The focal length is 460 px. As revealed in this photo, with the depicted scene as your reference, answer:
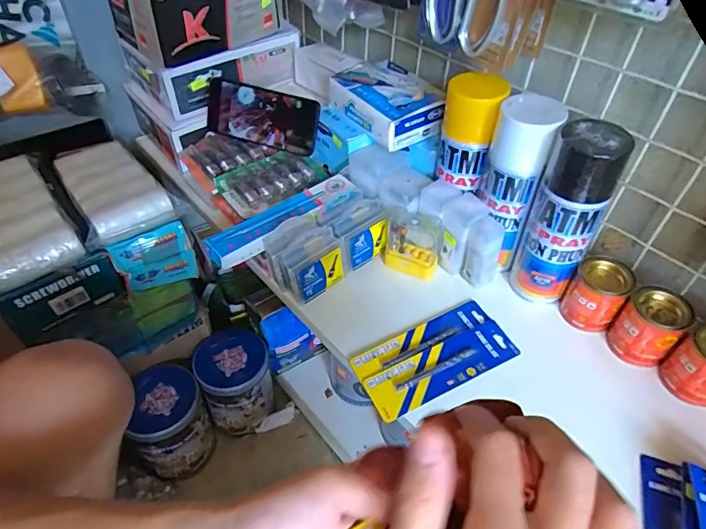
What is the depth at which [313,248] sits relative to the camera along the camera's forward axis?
0.525 m

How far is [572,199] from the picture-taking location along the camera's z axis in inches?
17.06

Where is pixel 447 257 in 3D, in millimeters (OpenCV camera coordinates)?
(115, -8, 558)

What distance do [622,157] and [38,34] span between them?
762 mm

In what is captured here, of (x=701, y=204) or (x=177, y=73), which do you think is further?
(x=177, y=73)

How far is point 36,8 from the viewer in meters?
0.645

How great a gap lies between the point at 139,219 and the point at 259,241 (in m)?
0.152

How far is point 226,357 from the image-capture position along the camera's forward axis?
0.721 meters

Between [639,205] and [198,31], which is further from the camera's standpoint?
[198,31]

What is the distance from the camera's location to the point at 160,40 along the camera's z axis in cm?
56.4

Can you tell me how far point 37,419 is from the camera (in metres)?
0.305

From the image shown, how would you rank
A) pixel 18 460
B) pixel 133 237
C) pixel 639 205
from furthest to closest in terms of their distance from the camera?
pixel 133 237
pixel 639 205
pixel 18 460

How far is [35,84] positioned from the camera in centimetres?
64.2

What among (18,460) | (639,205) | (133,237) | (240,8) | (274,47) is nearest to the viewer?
(18,460)

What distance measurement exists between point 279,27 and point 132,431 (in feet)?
2.004

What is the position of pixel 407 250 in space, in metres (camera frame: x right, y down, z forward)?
(0.067, -0.017, 0.567)

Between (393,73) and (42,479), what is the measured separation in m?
0.580

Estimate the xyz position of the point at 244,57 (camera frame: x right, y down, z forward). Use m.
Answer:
(-0.155, -0.298, 0.659)

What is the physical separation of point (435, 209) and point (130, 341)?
0.455 metres

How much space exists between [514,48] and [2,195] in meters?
0.606

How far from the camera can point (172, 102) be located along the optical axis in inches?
25.02

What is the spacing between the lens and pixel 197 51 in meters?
0.605
